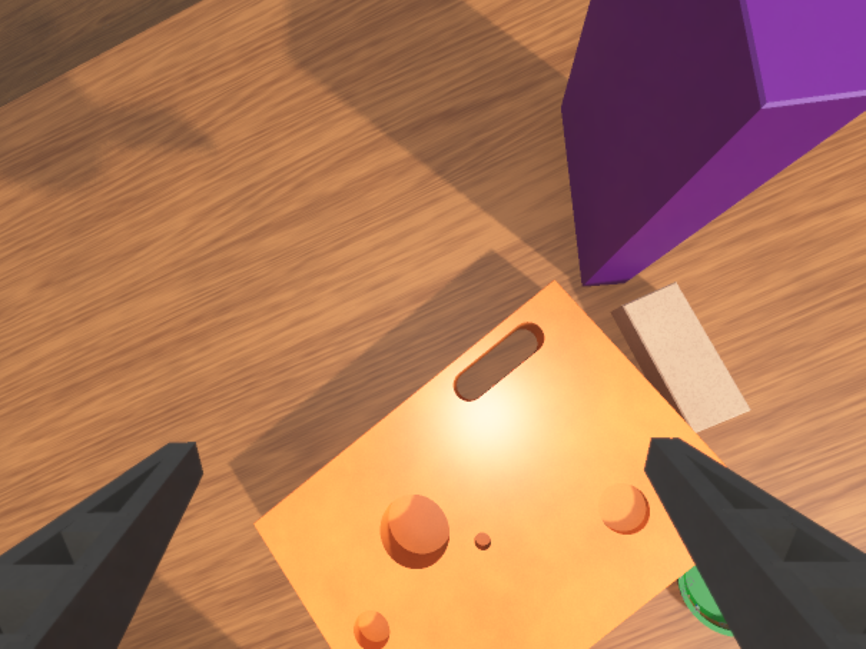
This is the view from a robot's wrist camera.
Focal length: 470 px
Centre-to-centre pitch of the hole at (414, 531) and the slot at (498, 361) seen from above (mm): 101 millimeters
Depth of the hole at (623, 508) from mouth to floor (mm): 6 millimeters
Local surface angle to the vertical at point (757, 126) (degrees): 0°
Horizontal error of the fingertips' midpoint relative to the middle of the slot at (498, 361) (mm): 31 millimeters
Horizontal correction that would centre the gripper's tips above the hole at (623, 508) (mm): 93 millimeters
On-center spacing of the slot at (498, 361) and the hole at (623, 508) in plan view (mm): 95 millimeters
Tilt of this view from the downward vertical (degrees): 9°
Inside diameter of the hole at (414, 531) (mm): 38 millimeters
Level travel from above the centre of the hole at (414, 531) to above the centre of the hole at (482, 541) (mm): 36 millimeters
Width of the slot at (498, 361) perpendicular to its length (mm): 17 millimeters
